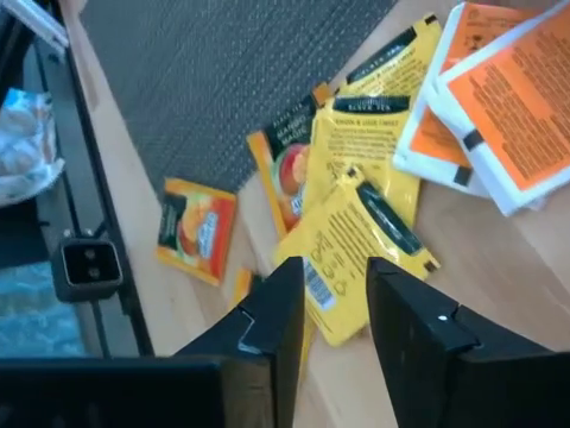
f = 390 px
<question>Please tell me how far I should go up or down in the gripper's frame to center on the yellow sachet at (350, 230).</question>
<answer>It's 2.2 cm down.</answer>
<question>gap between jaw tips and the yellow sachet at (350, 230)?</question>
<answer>Distance from the fingertips to the yellow sachet at (350, 230): 9.0 cm.</answer>
